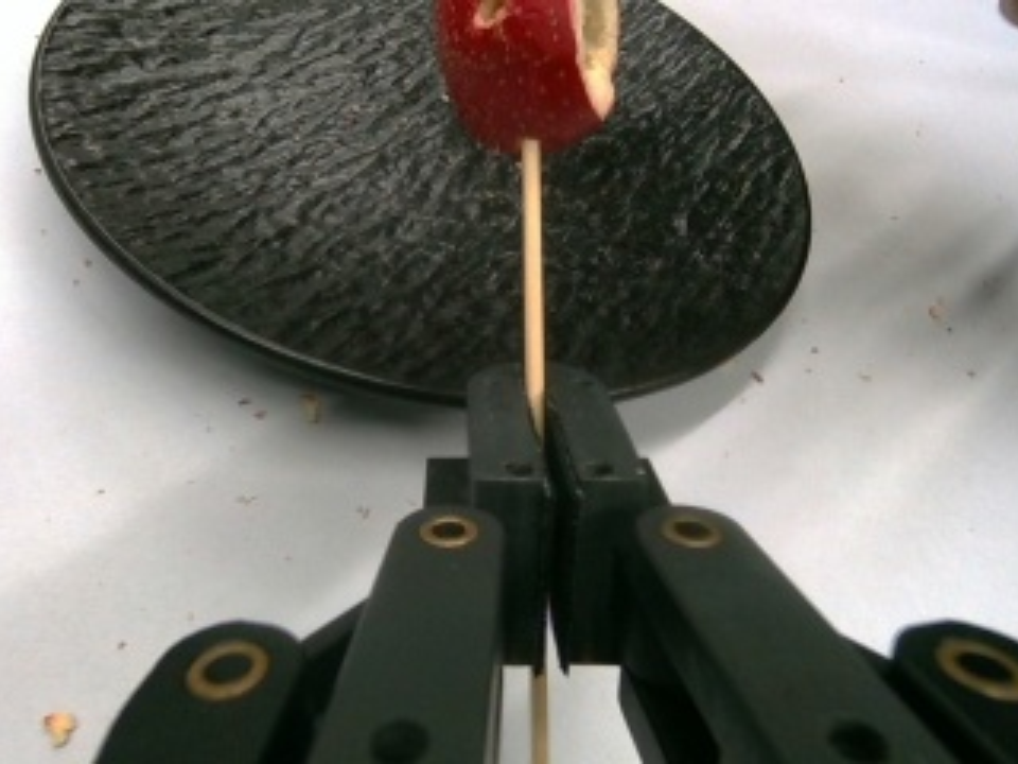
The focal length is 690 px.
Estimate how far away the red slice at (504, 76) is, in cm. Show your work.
Real size ≈ 2.1 cm
Endpoints: (446, 76), (609, 76)
Size in the image = 609 - 446 = 163 px
Distance from the camera = focal length * real size / size in the image = 690 * 2.1 / 163 = 8.9 cm
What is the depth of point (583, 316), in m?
0.162
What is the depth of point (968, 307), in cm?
21.8
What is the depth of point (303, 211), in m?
0.168
